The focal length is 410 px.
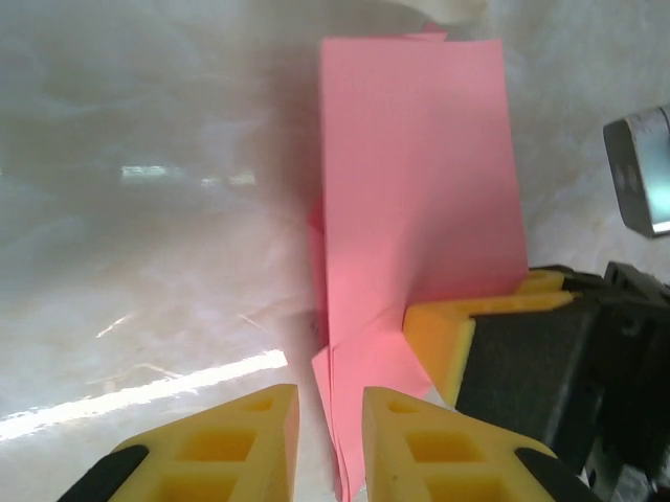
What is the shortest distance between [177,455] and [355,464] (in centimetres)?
14.9

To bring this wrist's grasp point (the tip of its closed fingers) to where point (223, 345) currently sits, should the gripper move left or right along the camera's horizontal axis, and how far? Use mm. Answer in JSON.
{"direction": "left", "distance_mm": 38}

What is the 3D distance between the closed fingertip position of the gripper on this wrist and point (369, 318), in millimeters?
64

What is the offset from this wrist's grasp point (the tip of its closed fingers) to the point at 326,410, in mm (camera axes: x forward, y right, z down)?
(77, -2, 31)

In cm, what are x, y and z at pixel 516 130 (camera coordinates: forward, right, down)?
(20.2, 9.3, -6.2)

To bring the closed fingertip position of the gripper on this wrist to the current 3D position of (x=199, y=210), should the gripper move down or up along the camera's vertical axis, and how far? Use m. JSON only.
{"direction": "up", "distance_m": 0.048}

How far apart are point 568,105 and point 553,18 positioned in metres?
0.05

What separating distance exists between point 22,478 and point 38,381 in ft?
0.10

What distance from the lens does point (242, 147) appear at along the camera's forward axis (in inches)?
5.24

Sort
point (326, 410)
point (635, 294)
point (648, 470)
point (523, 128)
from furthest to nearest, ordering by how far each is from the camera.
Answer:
point (523, 128) > point (326, 410) > point (635, 294) > point (648, 470)

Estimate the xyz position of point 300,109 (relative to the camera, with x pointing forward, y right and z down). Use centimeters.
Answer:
(14.1, -0.9, -5.0)

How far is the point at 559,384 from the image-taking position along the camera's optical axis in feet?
0.39

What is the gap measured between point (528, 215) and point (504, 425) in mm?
132

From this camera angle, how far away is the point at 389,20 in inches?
5.95

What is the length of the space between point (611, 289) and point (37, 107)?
0.17 metres

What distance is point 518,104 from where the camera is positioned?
7.81 inches

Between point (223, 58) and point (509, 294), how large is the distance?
0.13m

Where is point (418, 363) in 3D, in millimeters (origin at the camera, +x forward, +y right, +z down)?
(163, 36, 43)

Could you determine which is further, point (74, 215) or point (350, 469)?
point (350, 469)

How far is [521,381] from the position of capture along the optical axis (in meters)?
0.12

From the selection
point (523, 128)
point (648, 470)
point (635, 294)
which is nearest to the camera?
point (648, 470)

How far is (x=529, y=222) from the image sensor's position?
0.22m

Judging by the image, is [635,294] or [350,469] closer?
[635,294]

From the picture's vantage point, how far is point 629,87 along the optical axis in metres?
0.25

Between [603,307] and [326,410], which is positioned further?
[326,410]

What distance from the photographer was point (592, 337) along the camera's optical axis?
11.6 cm

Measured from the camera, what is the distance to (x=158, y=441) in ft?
0.21
